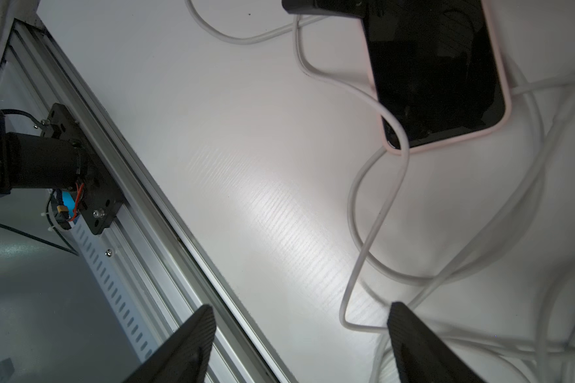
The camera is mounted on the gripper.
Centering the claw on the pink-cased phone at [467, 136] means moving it 11.0 centimeters right and 5.3 centimeters up.
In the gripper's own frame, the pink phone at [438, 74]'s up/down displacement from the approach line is 8.8 centimeters up.
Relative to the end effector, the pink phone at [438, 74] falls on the right.
